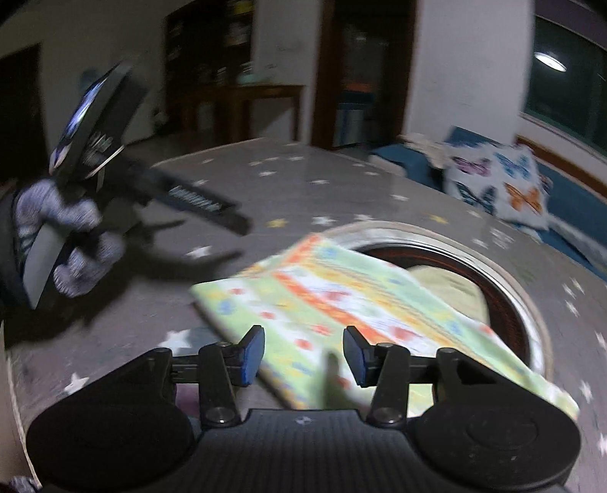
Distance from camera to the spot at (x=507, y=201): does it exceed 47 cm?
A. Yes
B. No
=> A
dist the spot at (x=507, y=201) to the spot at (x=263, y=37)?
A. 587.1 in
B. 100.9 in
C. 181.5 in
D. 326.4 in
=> B
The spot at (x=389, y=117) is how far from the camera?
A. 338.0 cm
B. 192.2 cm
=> A
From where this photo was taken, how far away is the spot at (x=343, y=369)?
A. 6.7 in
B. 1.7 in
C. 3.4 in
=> A
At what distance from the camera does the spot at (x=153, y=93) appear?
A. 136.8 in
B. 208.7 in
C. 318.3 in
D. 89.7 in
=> A
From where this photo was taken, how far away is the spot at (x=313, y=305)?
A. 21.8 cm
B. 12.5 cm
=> A
